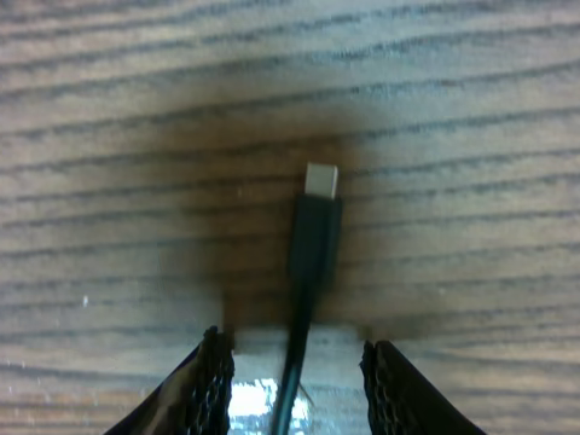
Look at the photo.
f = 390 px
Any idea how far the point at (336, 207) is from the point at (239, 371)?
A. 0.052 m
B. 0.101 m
A
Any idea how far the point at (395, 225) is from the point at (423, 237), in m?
0.008 m.
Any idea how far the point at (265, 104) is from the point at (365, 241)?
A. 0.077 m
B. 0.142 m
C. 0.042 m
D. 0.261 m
C
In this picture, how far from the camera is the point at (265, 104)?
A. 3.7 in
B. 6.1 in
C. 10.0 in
A
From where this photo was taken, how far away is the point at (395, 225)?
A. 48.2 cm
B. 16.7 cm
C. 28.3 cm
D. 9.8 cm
D
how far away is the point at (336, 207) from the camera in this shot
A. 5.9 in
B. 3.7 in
B
